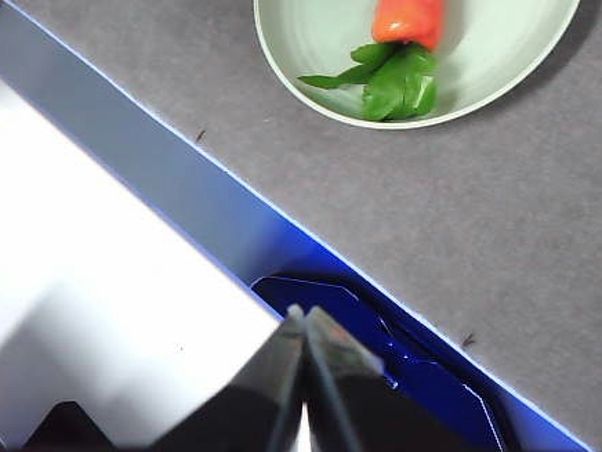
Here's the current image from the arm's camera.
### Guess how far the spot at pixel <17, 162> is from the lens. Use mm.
468 mm or so.

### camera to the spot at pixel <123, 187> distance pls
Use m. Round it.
It's 0.43 m away.

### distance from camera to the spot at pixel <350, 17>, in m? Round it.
About 0.40 m.

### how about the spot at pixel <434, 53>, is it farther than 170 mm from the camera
Yes

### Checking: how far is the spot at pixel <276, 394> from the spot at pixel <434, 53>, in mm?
roughly 326 mm

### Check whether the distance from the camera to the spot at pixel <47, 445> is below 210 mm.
No

